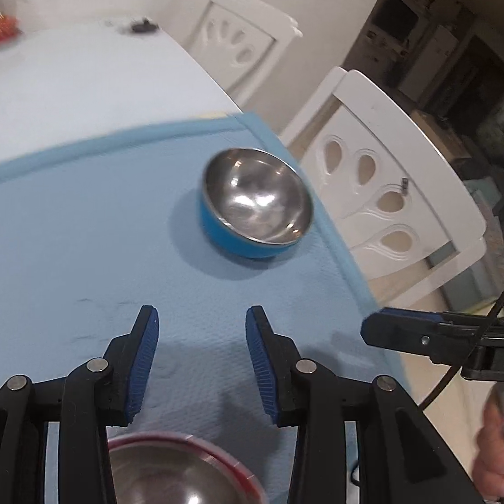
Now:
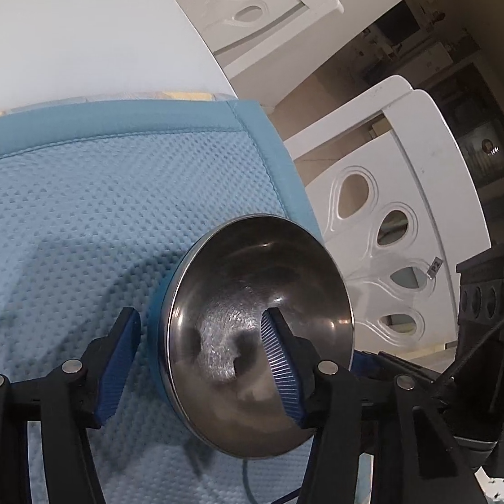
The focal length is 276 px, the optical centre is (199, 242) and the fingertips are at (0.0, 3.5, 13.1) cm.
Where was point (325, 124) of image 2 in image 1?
[302, 116]
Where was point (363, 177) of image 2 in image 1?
[335, 141]
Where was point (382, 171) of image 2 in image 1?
[345, 133]
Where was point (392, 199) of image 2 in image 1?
[357, 148]
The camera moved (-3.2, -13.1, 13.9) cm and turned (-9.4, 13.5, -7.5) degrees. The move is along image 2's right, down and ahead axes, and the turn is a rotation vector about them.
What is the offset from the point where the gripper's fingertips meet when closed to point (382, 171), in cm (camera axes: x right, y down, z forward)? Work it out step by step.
Match in image 1: (345, 133)
Lens distortion: significant, but it mostly cancels in the depth
With the camera's turn undone = (345, 133) rotated by (9.4, -13.5, 7.5) degrees = (292, 107)
Shift in x = 292 - 382 = -90 px
Pixels from centre = 292 - 199 = 93 px
Depth = (focal length * move right - pixels from centre * move ahead) / shift = (276 * (-3.2) - 93 * 13.9) / (-90) = (-883.2 - 1292.7) / (-90) = -2175.9 / (-90) = 24.2 cm
Right of the camera: about 19.7 cm
Down from the camera: about -7.5 cm
From the fingertips = (right, down, depth) - fingertips = (19.7, -7.5, 24.2) - (0.0, 3.5, 13.1) = (19.7, -11.0, 11.1) cm
If I closed now, would that point be between the fingertips? no
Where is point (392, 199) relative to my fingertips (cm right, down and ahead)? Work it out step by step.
Match in image 1: (357, 148)
Lens distortion: significant, but it mostly cancels in the depth
With the camera's turn undone = (357, 148) rotated by (9.4, -13.5, 7.5) degrees = (299, 124)
Shift in x = 299 - 392 = -93 px
Pixels from centre = 299 - 199 = 100 px
Depth = (focal length * move right - pixels from centre * move ahead) / shift = (276 * (-3.2) - 100 * 13.9) / (-93) = (-883.2 - 1390) / (-93) = -2273.2 / (-93) = 24.4 cm
Right of the camera: about 20.9 cm
Down from the camera: about -4.7 cm
From the fingertips = (right, down, depth) - fingertips = (20.9, -4.7, 24.4) - (0.0, 3.5, 13.1) = (20.9, -8.2, 11.3) cm
If I closed now, would that point be between the fingertips? no
